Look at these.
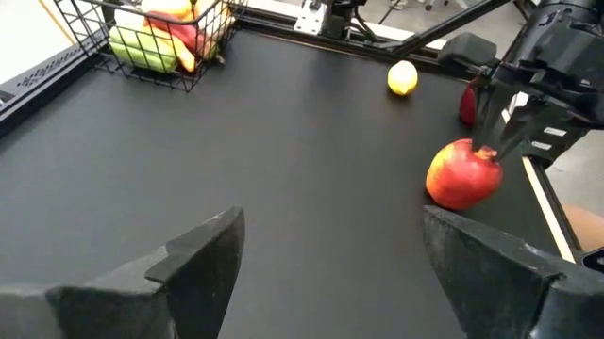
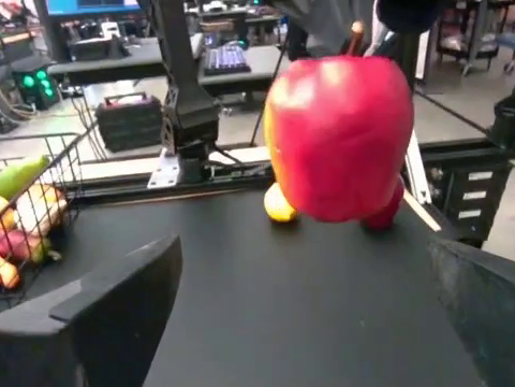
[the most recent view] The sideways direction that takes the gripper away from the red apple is left.
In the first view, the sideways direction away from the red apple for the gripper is left.
